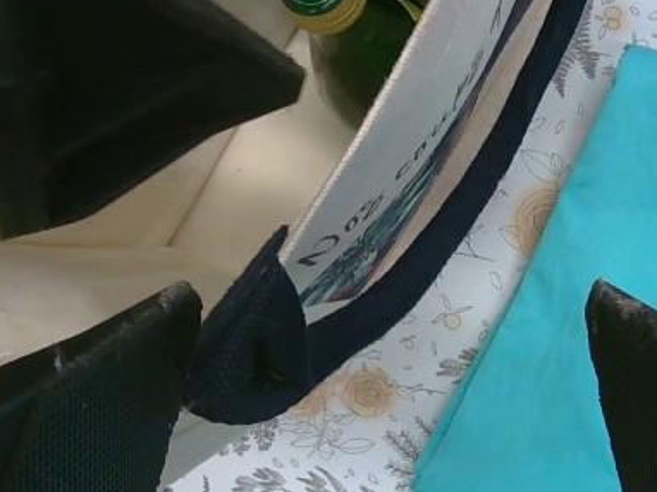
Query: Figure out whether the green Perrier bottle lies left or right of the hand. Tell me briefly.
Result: Should be left.
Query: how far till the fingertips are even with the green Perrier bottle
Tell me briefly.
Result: Approx. 118 mm.
